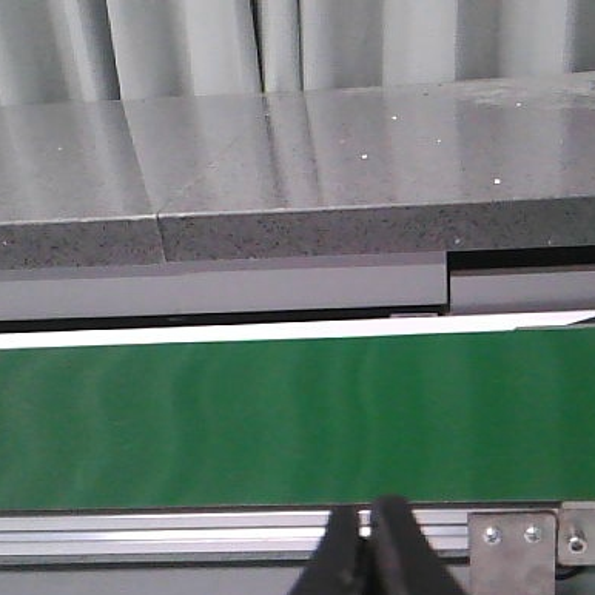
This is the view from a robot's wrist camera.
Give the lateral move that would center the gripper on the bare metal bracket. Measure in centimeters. right by 5.4 cm
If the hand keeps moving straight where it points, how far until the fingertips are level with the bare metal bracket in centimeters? about 15.4 cm
